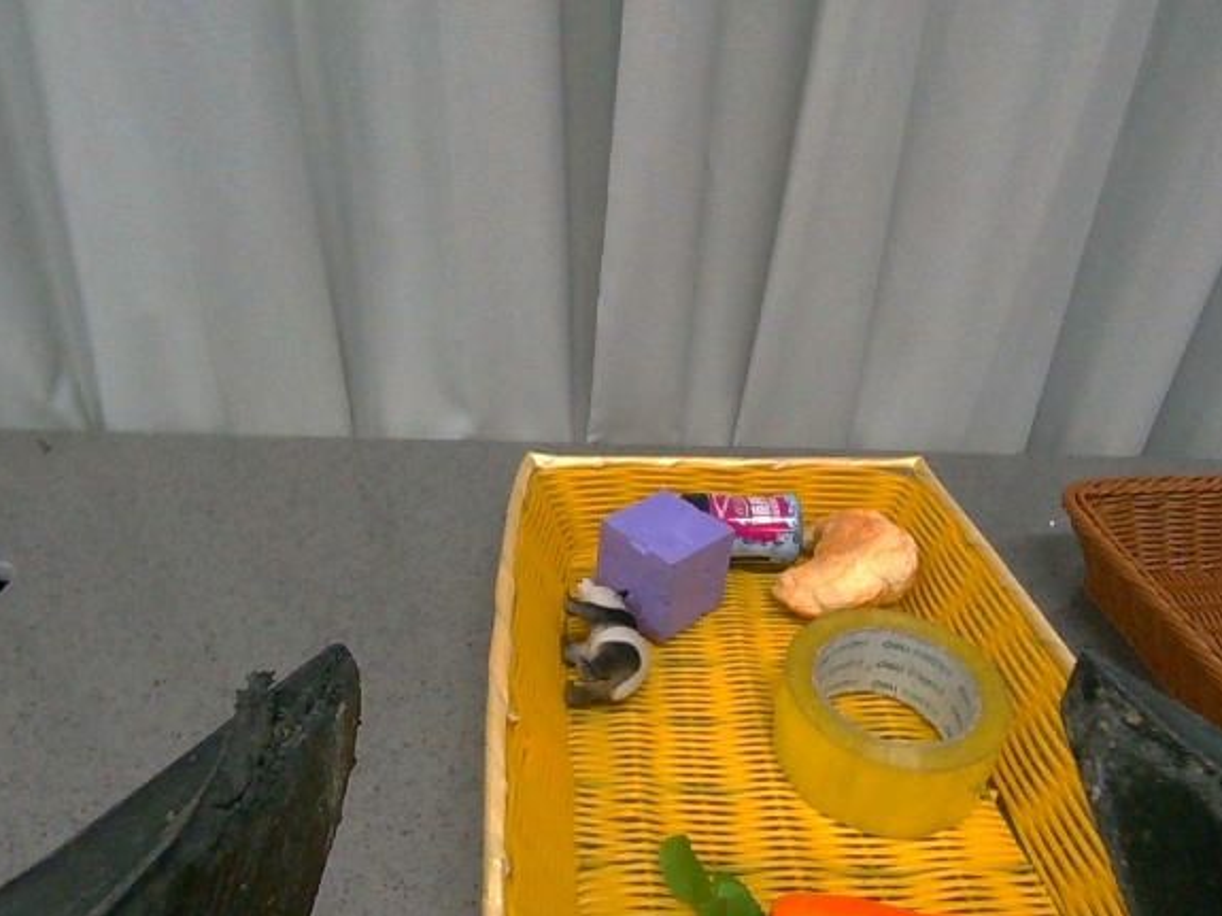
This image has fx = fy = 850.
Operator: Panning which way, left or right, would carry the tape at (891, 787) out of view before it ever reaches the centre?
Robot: Left.
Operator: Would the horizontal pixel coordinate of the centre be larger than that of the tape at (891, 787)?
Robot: No.
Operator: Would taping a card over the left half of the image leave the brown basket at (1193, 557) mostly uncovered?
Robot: Yes.
